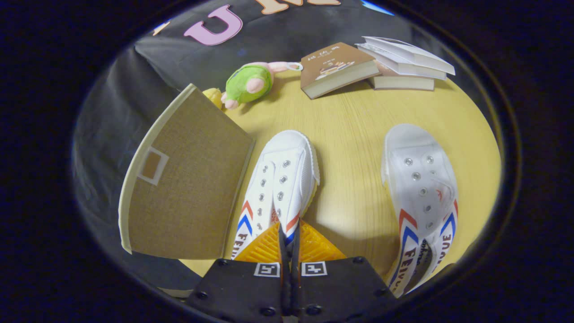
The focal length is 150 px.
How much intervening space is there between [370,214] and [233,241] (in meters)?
0.21

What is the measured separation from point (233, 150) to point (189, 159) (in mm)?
84

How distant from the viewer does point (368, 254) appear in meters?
0.12

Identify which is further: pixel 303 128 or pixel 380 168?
pixel 303 128

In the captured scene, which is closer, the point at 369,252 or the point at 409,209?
the point at 409,209

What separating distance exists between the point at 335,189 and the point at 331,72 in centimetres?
24.3

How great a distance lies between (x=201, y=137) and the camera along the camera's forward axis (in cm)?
17.3

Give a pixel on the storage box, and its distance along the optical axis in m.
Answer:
(188, 179), 0.157 m

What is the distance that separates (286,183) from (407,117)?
0.731 ft

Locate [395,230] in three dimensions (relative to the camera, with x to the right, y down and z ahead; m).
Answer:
(0.121, 0.084, 0.122)

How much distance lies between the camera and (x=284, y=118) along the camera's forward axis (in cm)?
28.1

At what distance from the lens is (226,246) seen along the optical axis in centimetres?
20.1

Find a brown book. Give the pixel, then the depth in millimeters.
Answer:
(336, 67), 210 millimeters

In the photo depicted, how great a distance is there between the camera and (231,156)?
0.23m

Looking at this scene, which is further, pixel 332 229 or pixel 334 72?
pixel 334 72

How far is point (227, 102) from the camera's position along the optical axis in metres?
0.32

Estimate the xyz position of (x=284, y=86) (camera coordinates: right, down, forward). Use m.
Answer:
(-0.015, -0.254, 0.347)

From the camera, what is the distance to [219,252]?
18.5cm

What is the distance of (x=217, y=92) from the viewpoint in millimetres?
417
